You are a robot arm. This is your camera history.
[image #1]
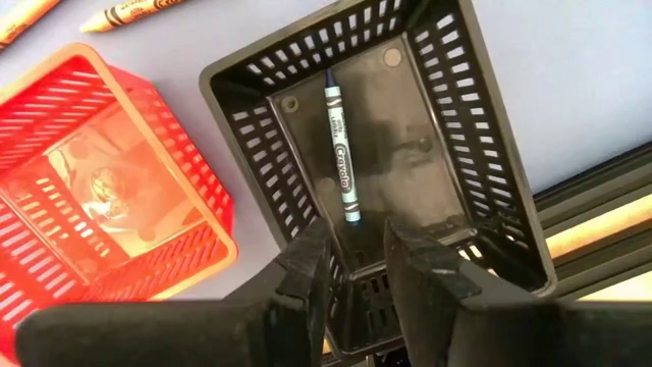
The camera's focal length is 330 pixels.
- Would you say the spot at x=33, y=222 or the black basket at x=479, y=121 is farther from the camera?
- the spot at x=33, y=222
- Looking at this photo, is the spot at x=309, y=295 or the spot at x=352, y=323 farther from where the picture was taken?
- the spot at x=352, y=323
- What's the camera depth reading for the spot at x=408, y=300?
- 9 centimetres
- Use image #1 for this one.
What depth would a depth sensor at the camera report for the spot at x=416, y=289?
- 8 centimetres
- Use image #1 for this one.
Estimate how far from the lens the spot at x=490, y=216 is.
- 18 centimetres
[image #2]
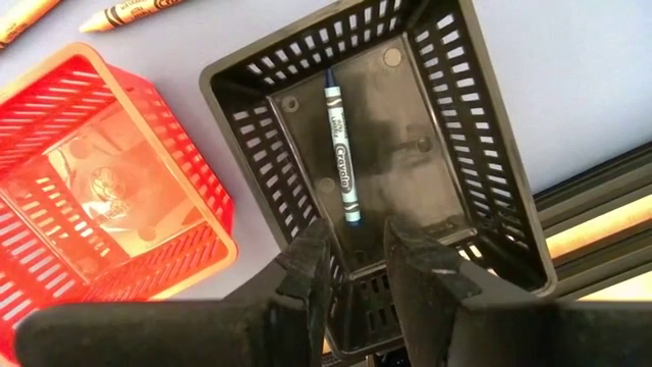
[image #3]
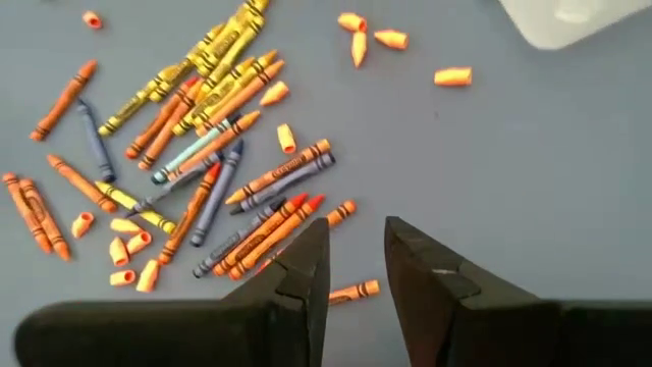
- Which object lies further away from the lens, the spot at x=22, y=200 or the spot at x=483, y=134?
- the spot at x=22, y=200
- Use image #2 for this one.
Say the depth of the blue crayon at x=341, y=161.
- 19 centimetres
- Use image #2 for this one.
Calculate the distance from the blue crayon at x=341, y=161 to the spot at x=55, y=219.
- 18 centimetres
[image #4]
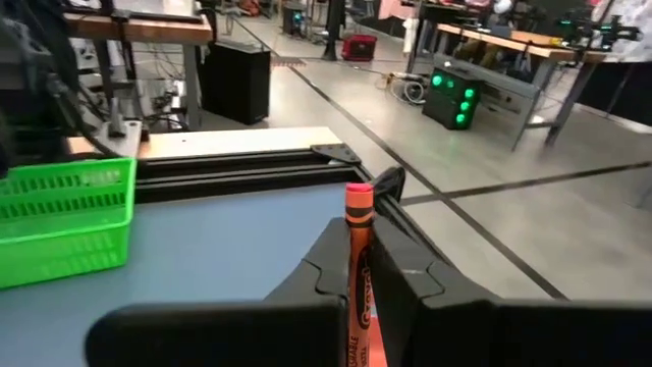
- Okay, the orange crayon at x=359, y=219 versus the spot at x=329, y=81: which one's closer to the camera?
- the orange crayon at x=359, y=219
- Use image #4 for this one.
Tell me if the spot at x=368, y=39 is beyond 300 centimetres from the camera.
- yes
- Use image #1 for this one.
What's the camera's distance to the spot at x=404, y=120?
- 19 centimetres
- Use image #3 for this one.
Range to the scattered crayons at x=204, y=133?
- 27 centimetres
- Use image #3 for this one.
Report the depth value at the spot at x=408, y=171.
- 24 centimetres
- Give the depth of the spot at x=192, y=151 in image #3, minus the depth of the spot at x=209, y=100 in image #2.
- 13 centimetres
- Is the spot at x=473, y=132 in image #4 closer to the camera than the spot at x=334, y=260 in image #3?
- no
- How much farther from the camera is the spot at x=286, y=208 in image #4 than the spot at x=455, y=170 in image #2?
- 21 centimetres
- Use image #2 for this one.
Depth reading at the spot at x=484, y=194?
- 17 centimetres
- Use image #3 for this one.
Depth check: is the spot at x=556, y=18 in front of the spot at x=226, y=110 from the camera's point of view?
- yes
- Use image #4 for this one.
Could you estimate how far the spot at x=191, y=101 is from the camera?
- 236 centimetres
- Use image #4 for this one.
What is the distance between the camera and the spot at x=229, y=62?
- 263 centimetres
